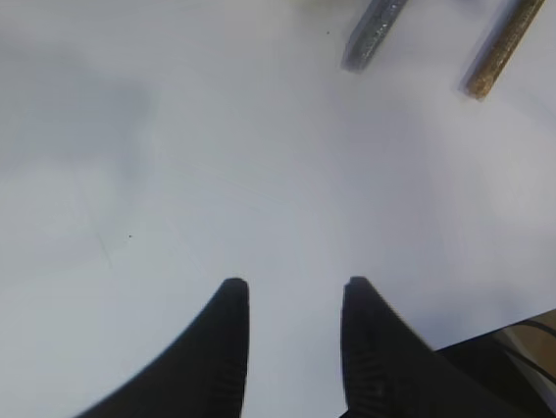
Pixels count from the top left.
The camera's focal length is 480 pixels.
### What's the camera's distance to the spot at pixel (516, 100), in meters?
0.33 m

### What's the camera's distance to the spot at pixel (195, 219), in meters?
0.30 m

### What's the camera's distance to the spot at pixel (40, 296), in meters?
0.29 m

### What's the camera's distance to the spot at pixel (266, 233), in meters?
0.31 m

